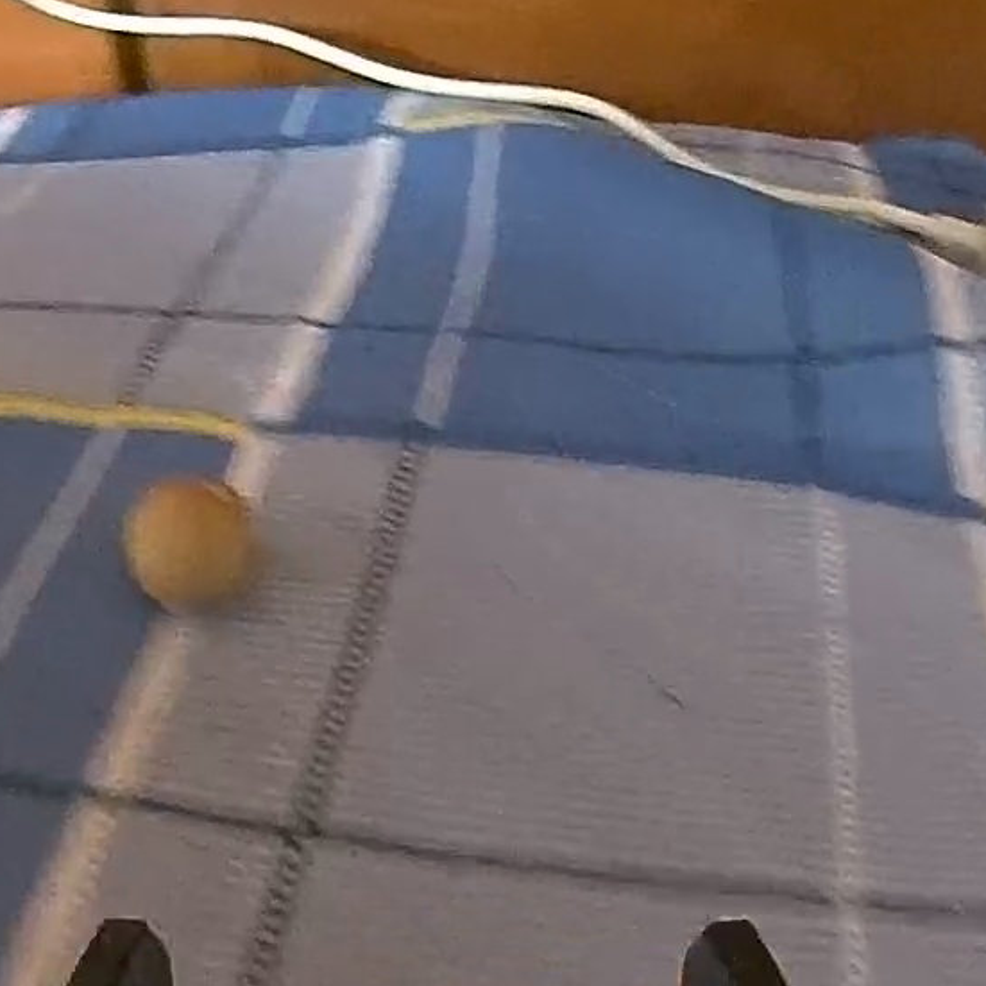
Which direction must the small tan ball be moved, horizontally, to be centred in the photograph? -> Right.
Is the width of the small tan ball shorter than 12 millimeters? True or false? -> False.
